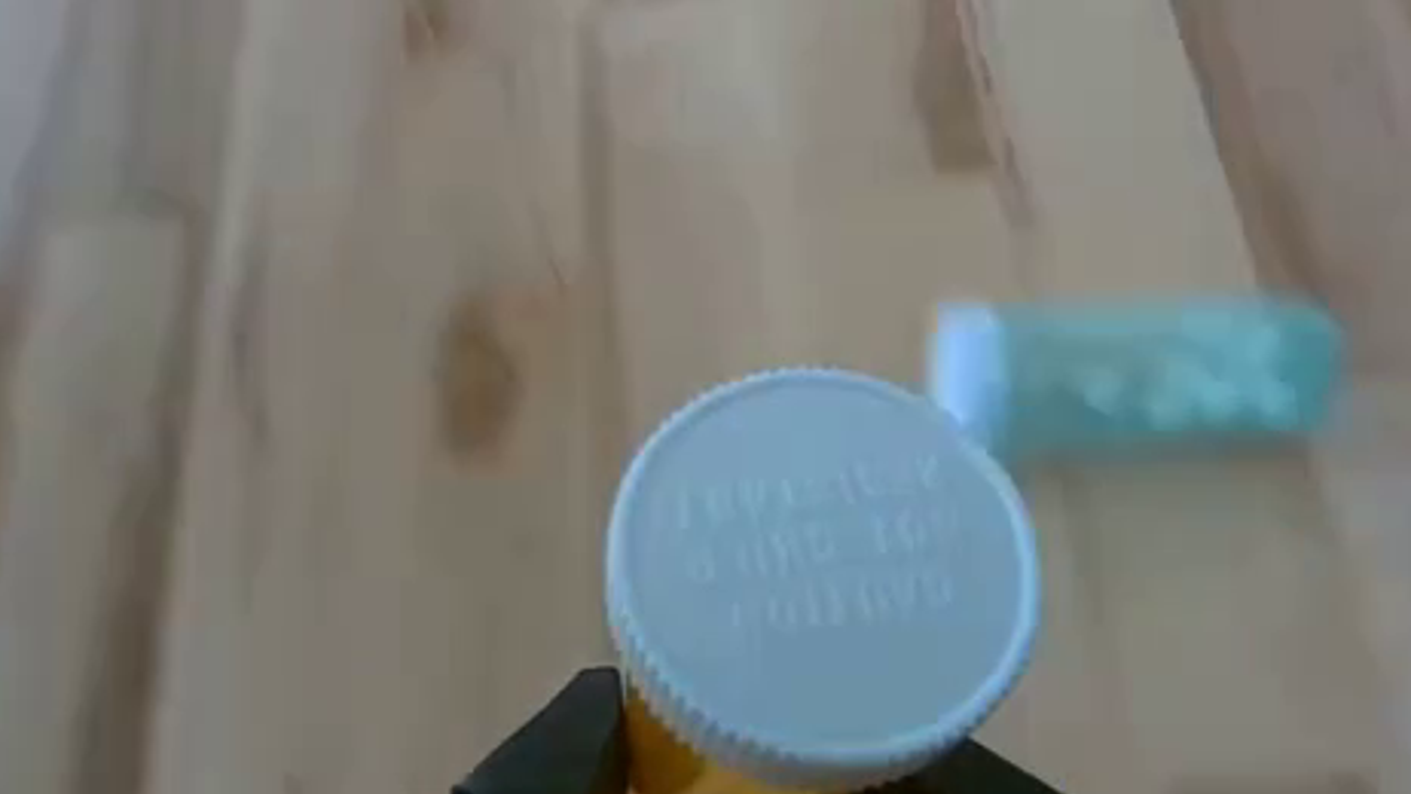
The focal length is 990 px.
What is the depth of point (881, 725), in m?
0.061
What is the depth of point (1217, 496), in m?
0.175
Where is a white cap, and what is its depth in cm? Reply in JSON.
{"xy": [823, 578], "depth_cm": 6.4}
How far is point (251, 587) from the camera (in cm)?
19.7
